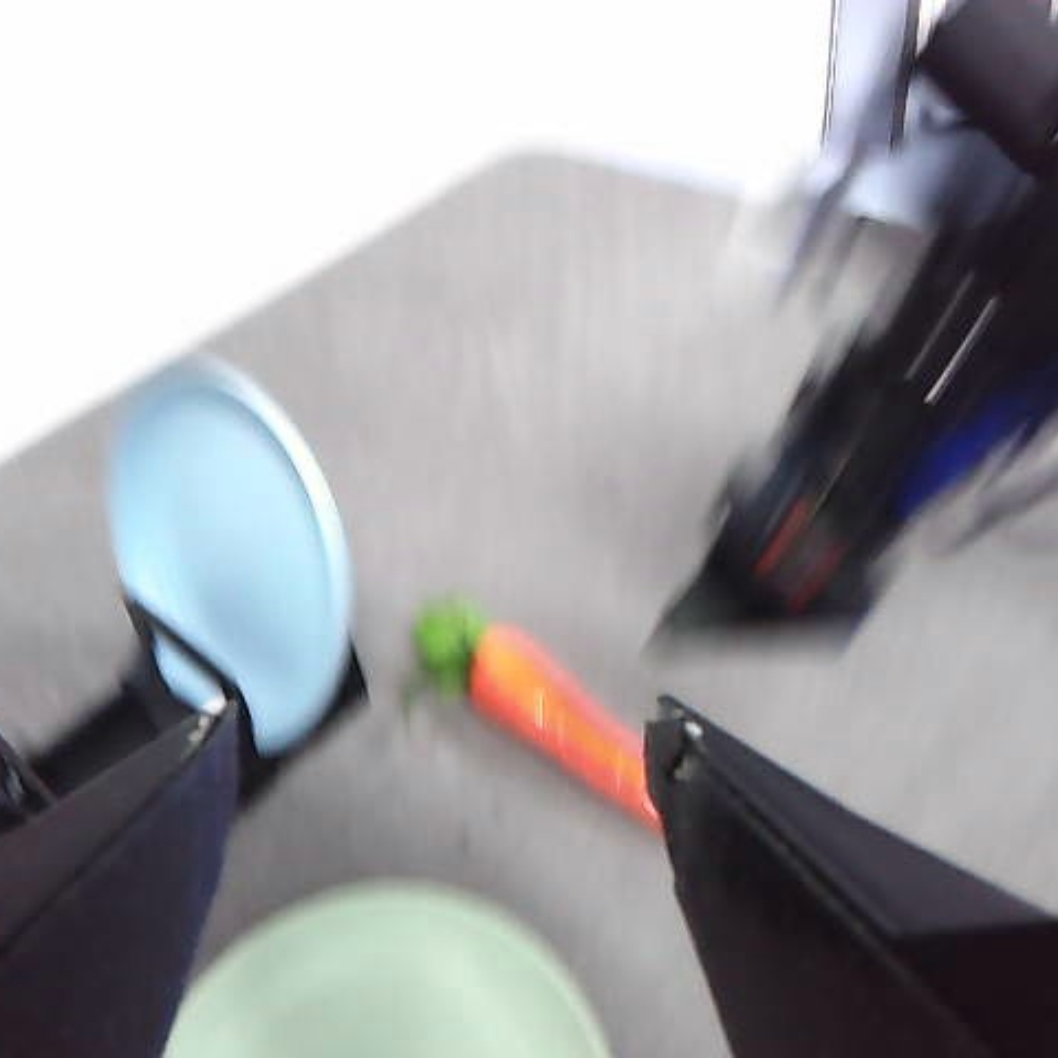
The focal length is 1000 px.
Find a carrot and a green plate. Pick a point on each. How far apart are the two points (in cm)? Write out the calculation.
Carrot: pixel (560, 710), depth ≈ 52.1 cm
Green plate: pixel (386, 979), depth ≈ 46.2 cm
Difference across the image ≈ 14.3 cm
Depth difference = 52.1 - 46.2 = 5.9 cm
Straight-line distance = √(difference across the image² + depth difference²) = √(14.3² + 5.9²) = 15.5 cm
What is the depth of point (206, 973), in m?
0.480
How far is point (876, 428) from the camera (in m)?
0.318
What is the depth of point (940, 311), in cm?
29.8
